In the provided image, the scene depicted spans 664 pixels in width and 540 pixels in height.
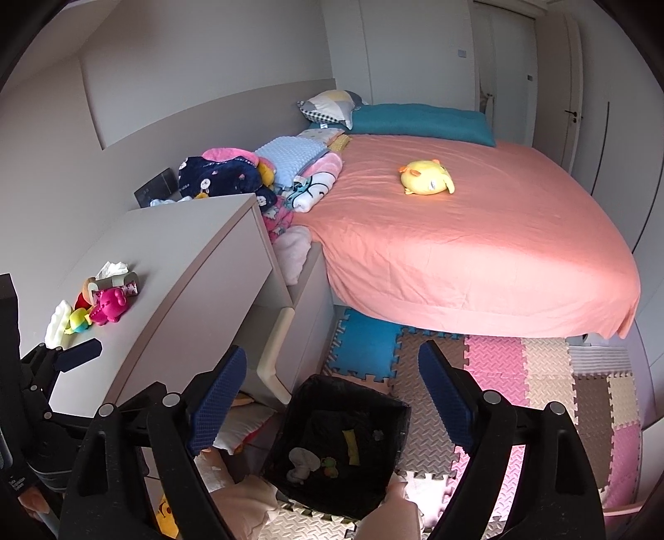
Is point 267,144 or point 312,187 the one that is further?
point 267,144

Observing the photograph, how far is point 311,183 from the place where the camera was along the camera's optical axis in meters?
0.918

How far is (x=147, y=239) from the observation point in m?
0.395

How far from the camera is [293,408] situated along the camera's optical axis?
26.48 inches

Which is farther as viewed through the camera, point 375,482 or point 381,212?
point 381,212

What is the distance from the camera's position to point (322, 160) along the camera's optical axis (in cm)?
103.9

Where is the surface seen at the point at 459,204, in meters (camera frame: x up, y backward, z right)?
(0.282, -0.834, 0.474)

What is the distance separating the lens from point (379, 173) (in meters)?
1.080

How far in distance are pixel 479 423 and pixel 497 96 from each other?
4272 millimetres

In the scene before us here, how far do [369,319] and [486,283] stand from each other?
535mm

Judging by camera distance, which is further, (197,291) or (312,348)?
(312,348)

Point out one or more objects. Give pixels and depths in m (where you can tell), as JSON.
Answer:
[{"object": "tissue", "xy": [111, 270]}, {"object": "bin", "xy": [398, 420], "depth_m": 0.623}]

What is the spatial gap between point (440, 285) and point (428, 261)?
10.7cm

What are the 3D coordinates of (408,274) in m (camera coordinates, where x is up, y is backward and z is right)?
(0.017, -0.812, 0.253)

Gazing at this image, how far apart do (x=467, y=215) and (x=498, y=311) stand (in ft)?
1.200

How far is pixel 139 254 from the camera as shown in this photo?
0.358 metres

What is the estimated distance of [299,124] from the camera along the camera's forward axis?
1.564 m

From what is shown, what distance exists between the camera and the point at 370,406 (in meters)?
0.718
